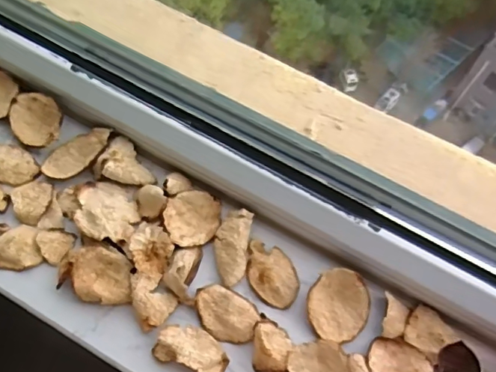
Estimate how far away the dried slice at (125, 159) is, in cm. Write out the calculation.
Edge pixels: (94, 175), (152, 175)
Real size ~ 4.7 cm
Size in pixels = 152 - 94 = 58 px
Focal length ~ 500 px
Depth = focal length * real size / size in pixels = 500 * 4.7 / 58 = 40.5 cm
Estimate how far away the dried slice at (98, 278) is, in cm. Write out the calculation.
Edge pixels: (58, 278), (130, 278)
Real size ~ 5.4 cm
Size in pixels = 130 - 58 = 72 px
Depth = focal length * real size / size in pixels = 500 * 5.4 / 72 = 37.5 cm
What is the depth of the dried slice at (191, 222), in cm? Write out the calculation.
Edge pixels: (162, 218), (220, 218)
Real size ~ 4.5 cm
Size in pixels = 220 - 162 = 58 px
Depth = focal length * real size / size in pixels = 500 * 4.5 / 58 = 38.8 cm
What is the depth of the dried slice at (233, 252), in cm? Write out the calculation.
Edge pixels: (236, 209), (225, 286)
Real size ~ 5.9 cm
Size in pixels = sqrt((236 - 225)**2 + (286 - 209)**2) = 78 px
Depth = focal length * real size / size in pixels = 500 * 5.9 / 78 = 37.8 cm
